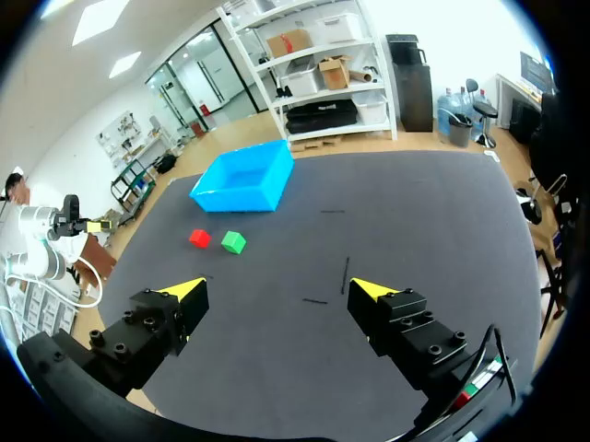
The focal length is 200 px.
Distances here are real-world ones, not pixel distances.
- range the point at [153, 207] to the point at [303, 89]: 145 centimeters
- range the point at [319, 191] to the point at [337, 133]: 158 centimeters
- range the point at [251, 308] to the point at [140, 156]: 485 centimeters
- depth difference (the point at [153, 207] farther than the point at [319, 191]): 32 centimeters
